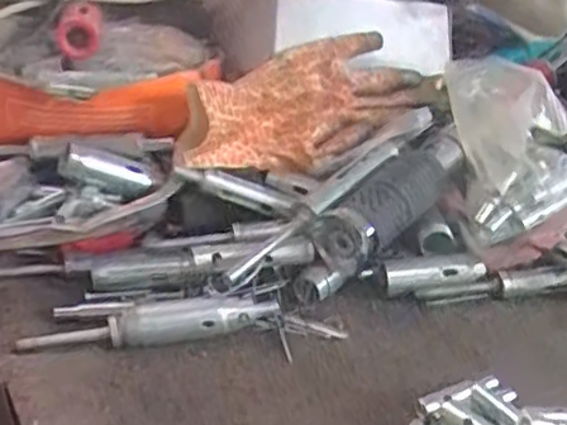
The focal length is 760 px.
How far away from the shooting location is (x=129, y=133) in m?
0.545

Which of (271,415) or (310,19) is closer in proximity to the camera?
(271,415)

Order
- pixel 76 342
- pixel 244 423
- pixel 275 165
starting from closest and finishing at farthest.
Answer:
pixel 244 423
pixel 76 342
pixel 275 165

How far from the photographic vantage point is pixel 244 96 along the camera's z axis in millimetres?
548

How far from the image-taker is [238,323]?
0.474 meters

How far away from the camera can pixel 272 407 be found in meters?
0.423

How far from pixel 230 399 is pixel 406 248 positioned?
166 millimetres

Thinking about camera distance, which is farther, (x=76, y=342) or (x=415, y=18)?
(x=415, y=18)

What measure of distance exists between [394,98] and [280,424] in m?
0.282

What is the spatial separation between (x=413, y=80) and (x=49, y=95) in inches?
10.95

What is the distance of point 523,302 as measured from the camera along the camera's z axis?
0.502 meters

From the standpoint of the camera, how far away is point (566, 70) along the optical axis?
79.1 centimetres

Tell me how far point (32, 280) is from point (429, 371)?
27.7 centimetres

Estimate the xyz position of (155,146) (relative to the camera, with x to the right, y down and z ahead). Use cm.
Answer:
(-9.0, -4.7, 53.9)

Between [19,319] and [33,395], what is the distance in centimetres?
7.7

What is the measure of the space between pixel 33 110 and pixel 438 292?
312 mm

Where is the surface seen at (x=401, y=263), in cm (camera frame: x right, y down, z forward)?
(8.0, 3.5, 51.2)

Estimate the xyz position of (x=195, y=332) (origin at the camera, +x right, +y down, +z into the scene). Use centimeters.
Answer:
(-5.3, 7.3, 46.4)

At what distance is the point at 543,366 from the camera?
0.453 metres

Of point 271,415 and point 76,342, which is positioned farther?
point 76,342

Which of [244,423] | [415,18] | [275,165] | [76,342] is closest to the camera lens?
[244,423]

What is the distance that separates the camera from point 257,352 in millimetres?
461

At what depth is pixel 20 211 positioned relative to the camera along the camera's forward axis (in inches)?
20.59
